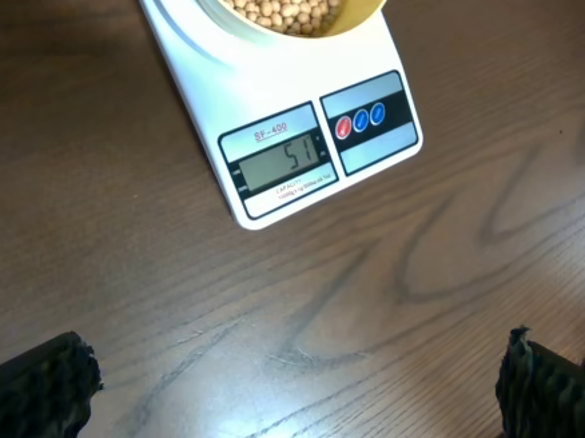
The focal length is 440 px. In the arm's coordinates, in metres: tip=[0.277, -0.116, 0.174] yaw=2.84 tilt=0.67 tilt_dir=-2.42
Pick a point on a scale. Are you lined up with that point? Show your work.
Scale: at (302, 110)
Going straight down, the gripper lands at: (186, 294)
Error right in the picture ≈ 0.064 m
Error up in the picture ≈ 0.116 m
Picture right, in the arm's axes = (cos(yaw), sin(yaw)) = (cos(2.84), sin(2.84)) = (-0.955, 0.297)
Picture up, in the arm's axes = (-sin(yaw), cos(yaw)) = (-0.297, -0.955)
Move = error right × picture right + error up × picture up = 0.064 × (-0.955, 0.297) + 0.116 × (-0.297, -0.955) = (-0.096, -0.092) m
Goal = tip + move = (0.277, -0.116) + (-0.096, -0.092) = (0.181, -0.208) m
Length of the move = √((-0.096)² + (-0.092)²) = 0.133 m
Lined up (within 0.02 m)? 0.133 ≥ 0.02, so no
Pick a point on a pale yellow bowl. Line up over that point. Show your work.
Pale yellow bowl: at (237, 24)
Going straight down, the gripper lands at: (186, 294)
Error right in the picture ≈ 0.011 m
Error up in the picture ≈ 0.142 m
Picture right, in the arm's axes = (cos(yaw), sin(yaw)) = (cos(2.84), sin(2.84)) = (-0.955, 0.297)
Picture up, in the arm's axes = (-sin(yaw), cos(yaw)) = (-0.297, -0.955)
Move = error right × picture right + error up × picture up = 0.011 × (-0.955, 0.297) + 0.142 × (-0.297, -0.955) = (-0.053, -0.132) m
Goal = tip + move = (0.277, -0.116) + (-0.053, -0.132) = (0.224, -0.248) m
Length of the move = √((-0.053)² + (-0.132)²) = 0.142 m
Already lined up (within 0.02 m)? 0.142 ≥ 0.02, so no
